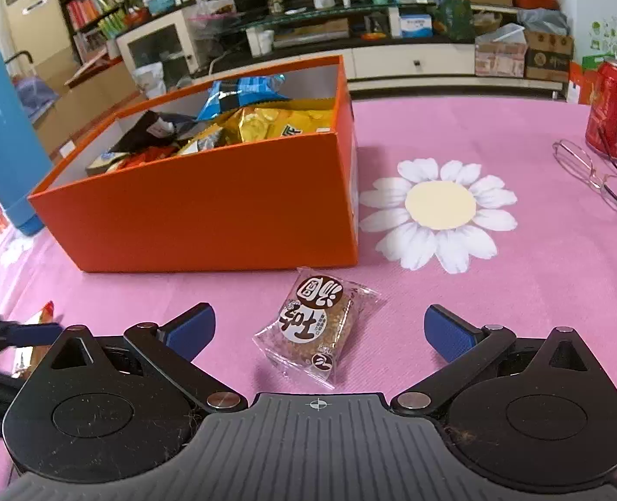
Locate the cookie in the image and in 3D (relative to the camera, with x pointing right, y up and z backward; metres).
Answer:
(316, 327), at (0.004, -0.040, -0.166)

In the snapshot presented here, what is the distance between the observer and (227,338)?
203mm

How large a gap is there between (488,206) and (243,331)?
0.211 meters

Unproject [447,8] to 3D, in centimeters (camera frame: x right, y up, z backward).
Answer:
(57.4, 100.1, -97.4)

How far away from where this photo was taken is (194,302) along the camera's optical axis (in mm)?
229

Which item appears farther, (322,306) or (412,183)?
(412,183)

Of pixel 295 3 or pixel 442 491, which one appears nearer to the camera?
pixel 442 491

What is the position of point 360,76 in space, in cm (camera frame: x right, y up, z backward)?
(23.4, 78.6, -130.4)

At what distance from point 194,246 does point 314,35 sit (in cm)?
142.9

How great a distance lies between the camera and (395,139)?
1.087ft

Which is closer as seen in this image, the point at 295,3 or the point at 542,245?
the point at 542,245

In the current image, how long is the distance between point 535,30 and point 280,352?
5.369 ft

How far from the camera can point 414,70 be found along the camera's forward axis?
123.1cm

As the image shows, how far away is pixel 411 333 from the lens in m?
0.179

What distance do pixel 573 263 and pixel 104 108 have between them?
67.13 inches

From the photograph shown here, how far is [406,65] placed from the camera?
122.1 cm

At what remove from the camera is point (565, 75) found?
101.8 cm

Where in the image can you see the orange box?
[212, 214]

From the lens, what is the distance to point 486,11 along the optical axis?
101.8 cm
